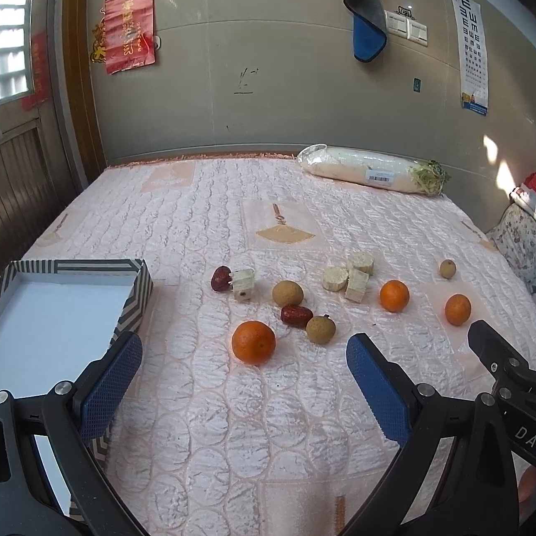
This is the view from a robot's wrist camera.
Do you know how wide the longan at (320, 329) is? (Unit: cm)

2.5 centimetres.

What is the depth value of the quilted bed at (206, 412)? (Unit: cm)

16.2 centimetres.

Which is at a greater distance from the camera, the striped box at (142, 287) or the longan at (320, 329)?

The striped box.

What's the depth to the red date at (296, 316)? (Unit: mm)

213 millimetres.

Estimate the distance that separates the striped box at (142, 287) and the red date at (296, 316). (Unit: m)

0.144 metres.

